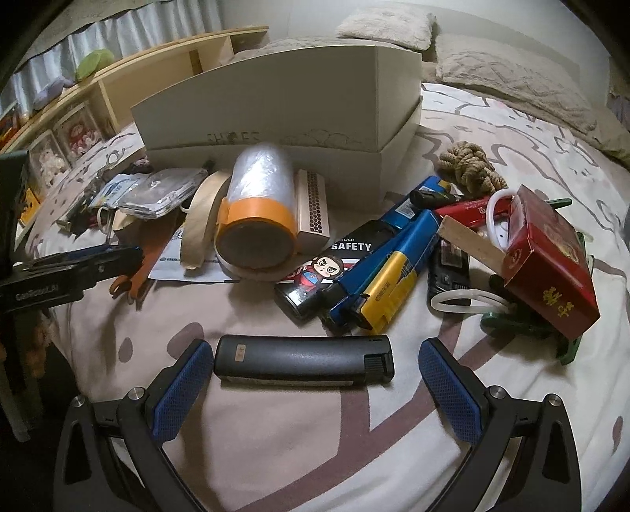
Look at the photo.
Need depth of the black lighter located at (303, 360) from the camera. Use a full sentence.
The distance between the lens and the black lighter located at (303, 360) is 9.5 centimetres.
Distance of the white shoe box located at (276, 99) from the lens? Use a full sentence.
The image puts the white shoe box located at (276, 99) at a depth of 12.8 centimetres.
please estimate depth for the point at (498, 312)
Use a full sentence.
Relative to the camera, the point at (498, 312) sits at a depth of 9.9 centimetres.
